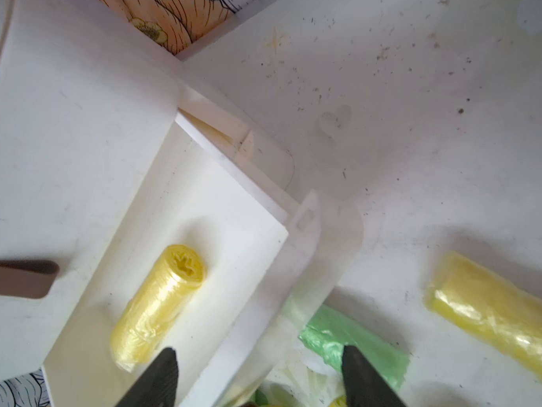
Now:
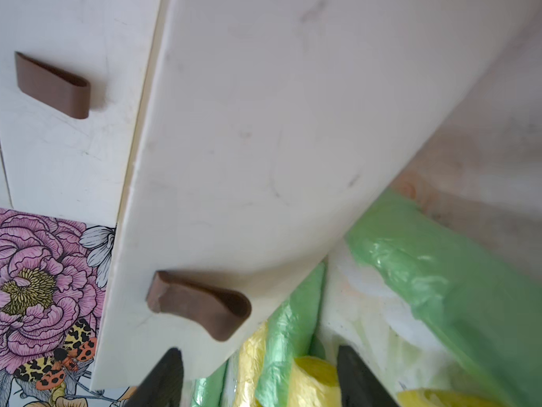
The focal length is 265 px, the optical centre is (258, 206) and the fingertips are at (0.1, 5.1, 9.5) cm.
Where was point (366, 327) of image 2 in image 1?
[292, 371]
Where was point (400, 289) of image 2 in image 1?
[315, 349]
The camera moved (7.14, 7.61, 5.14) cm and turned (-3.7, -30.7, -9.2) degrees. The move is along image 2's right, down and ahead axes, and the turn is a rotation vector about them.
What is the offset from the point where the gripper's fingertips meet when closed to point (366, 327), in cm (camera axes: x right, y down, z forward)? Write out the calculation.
Match in image 1: (292, 371)
Lens distortion: small, but non-square pixels can throw off triangulation
Depth ≈ 16.7 cm
Right of the camera ≈ 6.8 cm
Down from the camera ≈ 7.1 cm
Offset = (right, down, depth) - fingertips = (6.8, 7.1, 16.7) - (0.1, 5.1, 9.5) = (6.7, 2.0, 7.2) cm
Between the fingers? no
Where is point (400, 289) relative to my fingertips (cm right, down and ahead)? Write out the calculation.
Match in image 1: (315, 349)
Lens distortion: small, but non-square pixels can throw off triangulation
Depth ≈ 12.0 cm
Right of the camera ≈ 6.4 cm
Down from the camera ≈ 3.5 cm
Offset = (right, down, depth) - fingertips = (6.4, 3.5, 12.0) - (0.1, 5.1, 9.5) = (6.3, -1.6, 2.5) cm
Between the fingers? no
